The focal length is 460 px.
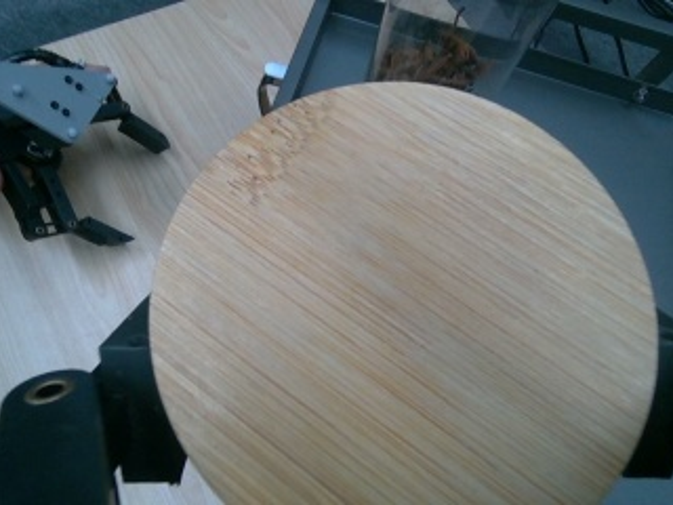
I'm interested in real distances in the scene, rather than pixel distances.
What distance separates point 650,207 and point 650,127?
0.070 meters

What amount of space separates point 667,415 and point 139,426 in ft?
0.278

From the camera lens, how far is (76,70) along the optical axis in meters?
0.295

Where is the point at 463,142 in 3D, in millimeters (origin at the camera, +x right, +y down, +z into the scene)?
(18, -15, 63)

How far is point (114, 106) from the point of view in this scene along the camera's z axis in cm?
37.1

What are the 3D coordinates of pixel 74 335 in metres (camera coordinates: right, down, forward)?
(-0.200, 0.064, 0.348)

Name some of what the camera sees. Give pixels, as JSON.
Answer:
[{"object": "round bamboo lid", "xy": [402, 293]}]

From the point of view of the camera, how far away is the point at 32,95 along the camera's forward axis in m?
0.272

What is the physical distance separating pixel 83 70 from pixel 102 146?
12.7cm

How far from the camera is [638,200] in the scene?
30.4 centimetres

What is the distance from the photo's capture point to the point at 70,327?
0.350 metres

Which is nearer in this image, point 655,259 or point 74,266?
point 655,259

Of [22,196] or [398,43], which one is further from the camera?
[22,196]

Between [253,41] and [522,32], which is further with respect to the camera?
[253,41]

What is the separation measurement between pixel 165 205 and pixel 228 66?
6.61 inches

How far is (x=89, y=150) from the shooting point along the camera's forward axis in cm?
41.1

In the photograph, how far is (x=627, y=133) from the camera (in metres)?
0.326

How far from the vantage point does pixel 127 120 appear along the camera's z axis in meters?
0.383
